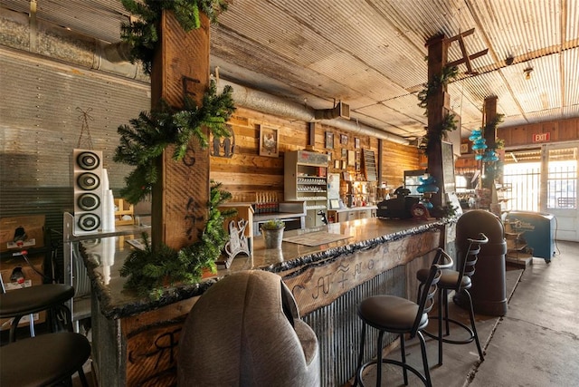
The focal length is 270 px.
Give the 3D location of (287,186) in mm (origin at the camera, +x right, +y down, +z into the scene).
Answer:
(-45, -144, 5402)

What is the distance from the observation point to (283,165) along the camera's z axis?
558cm

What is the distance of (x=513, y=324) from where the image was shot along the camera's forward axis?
9.37 feet

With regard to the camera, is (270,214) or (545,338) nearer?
(545,338)

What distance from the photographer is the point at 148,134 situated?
1.01 metres

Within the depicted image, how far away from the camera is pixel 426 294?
1463 millimetres

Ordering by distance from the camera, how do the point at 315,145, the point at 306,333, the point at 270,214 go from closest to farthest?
the point at 306,333, the point at 270,214, the point at 315,145

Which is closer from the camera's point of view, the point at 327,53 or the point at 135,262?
the point at 135,262

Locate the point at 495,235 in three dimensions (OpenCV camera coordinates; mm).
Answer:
(2188, 442, 2877)

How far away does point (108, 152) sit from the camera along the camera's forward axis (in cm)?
350

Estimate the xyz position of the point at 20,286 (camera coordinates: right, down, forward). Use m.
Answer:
(-2.54, 0.88, 2.56)

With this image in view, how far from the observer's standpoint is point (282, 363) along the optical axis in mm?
788

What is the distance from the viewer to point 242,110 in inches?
193

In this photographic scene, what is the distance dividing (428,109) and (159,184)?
3339 mm

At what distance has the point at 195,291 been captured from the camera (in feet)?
3.40

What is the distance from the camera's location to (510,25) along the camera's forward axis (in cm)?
303

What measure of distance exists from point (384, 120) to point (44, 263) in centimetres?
683

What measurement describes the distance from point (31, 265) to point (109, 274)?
7.46ft

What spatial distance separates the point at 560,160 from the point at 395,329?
8931mm

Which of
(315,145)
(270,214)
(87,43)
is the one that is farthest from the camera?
(315,145)

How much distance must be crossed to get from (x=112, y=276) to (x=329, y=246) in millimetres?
1138

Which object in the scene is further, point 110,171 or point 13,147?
point 110,171

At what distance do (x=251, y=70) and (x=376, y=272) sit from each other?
10.9 feet
